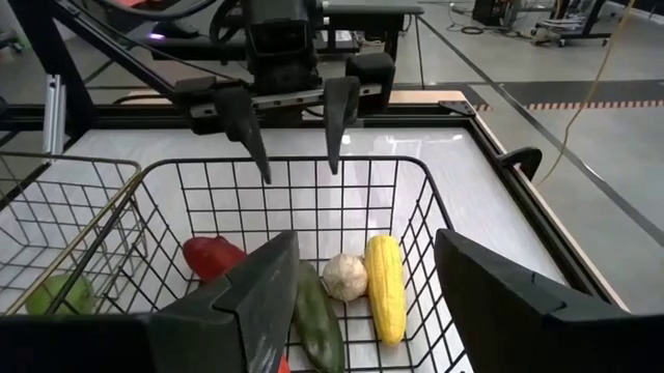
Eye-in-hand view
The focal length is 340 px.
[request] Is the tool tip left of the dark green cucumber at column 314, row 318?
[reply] Nope.
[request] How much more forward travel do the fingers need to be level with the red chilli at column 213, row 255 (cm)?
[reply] Approximately 19.1 cm.
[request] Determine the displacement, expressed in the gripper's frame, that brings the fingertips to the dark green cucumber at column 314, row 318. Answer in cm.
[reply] 3.0 cm left / 16.8 cm down / 15.5 cm forward.
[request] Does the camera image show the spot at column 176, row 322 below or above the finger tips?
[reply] Below.
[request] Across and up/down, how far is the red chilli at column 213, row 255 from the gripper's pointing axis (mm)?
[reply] 131 mm left / 122 mm down.
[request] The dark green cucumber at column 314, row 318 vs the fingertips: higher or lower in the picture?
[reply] Lower.
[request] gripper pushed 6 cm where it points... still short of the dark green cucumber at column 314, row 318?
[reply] Yep.
